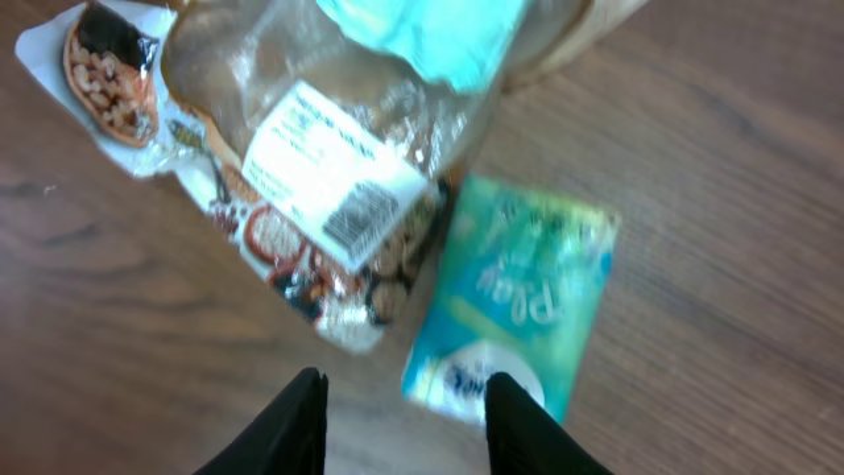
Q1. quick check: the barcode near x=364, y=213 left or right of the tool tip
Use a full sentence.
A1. To grasp the barcode near x=364, y=213, the jaws have to slide left.

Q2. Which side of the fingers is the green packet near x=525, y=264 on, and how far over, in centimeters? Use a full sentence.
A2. The arm's lateral step to align the jaws with the green packet near x=525, y=264 is 3.2cm right.

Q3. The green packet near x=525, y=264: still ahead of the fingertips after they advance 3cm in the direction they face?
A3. yes

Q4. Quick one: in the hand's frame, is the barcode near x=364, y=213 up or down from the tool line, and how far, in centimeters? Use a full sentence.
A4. In the gripper's own frame, the vertical correction needed to align with the barcode near x=364, y=213 is 2.2cm up.

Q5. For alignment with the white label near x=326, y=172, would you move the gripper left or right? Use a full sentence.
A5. The white label near x=326, y=172 lies to the gripper's left.

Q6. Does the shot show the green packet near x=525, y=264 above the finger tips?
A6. Yes.

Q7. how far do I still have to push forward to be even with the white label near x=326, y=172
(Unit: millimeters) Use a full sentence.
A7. In the gripper's forward direction, the gap from the tips to the white label near x=326, y=172 measures 53mm.

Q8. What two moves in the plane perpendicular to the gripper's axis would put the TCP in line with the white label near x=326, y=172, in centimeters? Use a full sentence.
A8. To line the gripper up with the white label near x=326, y=172 in its own frame, it should move 2.8cm left and 3.5cm up.

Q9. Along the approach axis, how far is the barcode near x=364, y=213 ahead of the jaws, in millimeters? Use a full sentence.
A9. Along the gripper's pointing direction, the barcode near x=364, y=213 lies ahead of the fingertips by 52mm.

